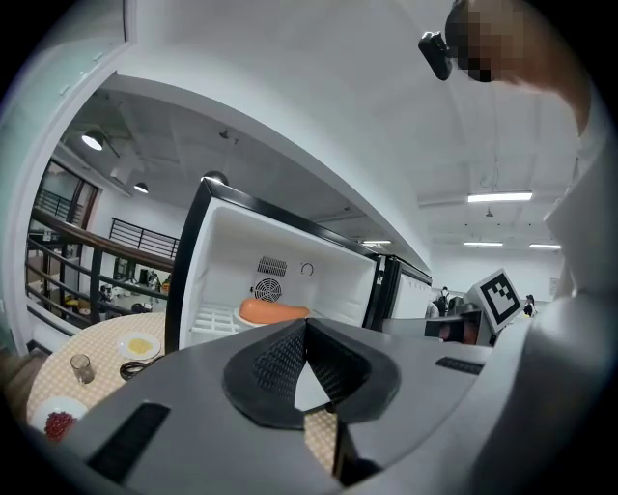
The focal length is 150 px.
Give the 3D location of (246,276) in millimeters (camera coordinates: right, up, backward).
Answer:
(-154, -73, -345)

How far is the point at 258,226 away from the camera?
202 millimetres

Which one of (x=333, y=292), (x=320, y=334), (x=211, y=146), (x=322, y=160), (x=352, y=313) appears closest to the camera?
(x=320, y=334)

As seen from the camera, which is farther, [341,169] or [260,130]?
[341,169]

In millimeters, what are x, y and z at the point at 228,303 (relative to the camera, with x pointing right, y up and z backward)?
(-197, -138, -319)

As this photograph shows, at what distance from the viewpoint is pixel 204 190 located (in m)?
0.144

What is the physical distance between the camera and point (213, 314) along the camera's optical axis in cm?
24.2

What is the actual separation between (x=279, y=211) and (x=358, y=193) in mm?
1512

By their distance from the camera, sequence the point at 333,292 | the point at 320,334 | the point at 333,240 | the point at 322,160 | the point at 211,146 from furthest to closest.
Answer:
the point at 211,146, the point at 322,160, the point at 333,292, the point at 333,240, the point at 320,334

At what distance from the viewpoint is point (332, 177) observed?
53.22 inches

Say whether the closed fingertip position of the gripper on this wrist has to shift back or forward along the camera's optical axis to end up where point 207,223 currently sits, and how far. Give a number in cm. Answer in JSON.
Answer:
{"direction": "forward", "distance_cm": 3.9}

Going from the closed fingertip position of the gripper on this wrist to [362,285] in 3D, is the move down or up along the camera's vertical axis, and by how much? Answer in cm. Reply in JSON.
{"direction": "down", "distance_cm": 3.8}

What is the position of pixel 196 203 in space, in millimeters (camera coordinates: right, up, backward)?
(-129, 50, -141)

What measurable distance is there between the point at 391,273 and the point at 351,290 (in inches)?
4.28

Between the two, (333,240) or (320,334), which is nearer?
(320,334)

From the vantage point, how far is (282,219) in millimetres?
202

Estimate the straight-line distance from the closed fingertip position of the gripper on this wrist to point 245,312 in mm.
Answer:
175

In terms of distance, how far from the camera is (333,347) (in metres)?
0.074

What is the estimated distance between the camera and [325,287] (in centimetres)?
42.4

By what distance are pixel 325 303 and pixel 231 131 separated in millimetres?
2616

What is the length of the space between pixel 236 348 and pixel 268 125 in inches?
51.42

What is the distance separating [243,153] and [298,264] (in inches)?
105.17

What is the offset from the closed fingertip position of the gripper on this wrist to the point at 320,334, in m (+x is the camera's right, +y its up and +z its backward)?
(0.000, -0.003, 0.023)

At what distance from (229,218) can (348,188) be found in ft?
4.931

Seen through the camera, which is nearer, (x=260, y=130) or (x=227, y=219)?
(x=227, y=219)

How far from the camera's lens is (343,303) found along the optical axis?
357mm

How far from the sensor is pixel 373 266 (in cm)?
31.4
